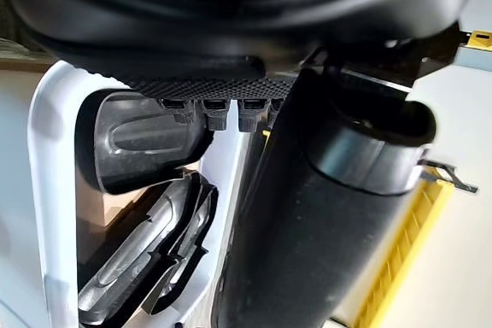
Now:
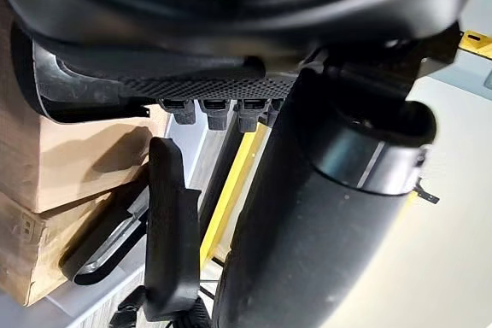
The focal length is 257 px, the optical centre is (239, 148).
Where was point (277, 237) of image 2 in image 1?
on the gripper
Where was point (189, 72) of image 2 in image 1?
on the gripper
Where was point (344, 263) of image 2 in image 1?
on the gripper
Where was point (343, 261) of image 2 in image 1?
on the gripper
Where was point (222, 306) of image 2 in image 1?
on the gripper
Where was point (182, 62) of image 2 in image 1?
on the gripper
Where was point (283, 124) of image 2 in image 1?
on the gripper
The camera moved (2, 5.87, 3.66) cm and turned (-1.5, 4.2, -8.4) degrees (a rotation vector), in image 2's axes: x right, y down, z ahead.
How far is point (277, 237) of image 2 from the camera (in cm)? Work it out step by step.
Same point in image 1: it moves with the camera, so can't triangulate
Depth ≈ 7.5 cm
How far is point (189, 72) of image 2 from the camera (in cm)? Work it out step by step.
Same point in image 1: it moves with the camera, so can't triangulate
Depth ≈ 6.2 cm
